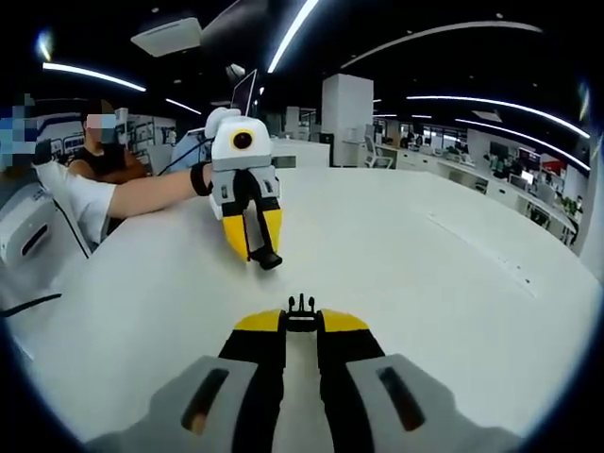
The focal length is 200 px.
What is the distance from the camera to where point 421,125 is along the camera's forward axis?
4492 millimetres

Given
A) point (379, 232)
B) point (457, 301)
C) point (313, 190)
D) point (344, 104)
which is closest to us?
point (457, 301)

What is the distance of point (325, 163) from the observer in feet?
6.945

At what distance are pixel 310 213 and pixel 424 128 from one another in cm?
613.7

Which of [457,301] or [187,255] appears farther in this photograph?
[187,255]

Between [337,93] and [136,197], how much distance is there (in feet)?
16.128

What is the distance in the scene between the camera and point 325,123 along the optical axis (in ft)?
15.279

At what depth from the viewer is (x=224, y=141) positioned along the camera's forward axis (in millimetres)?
226

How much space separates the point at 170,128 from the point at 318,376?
6.477 meters

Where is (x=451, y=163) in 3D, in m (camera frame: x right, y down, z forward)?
(1.916, -0.782, 1.917)

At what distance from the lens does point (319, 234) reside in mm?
273

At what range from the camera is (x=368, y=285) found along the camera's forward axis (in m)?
0.182

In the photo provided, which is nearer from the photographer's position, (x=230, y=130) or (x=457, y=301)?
(x=457, y=301)

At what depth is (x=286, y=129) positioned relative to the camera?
527.7cm

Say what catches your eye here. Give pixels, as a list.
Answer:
- seated person [104,151]

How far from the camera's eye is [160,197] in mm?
311

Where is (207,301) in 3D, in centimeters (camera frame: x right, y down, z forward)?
(-8.3, 6.8, 15.3)

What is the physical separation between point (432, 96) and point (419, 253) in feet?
17.936
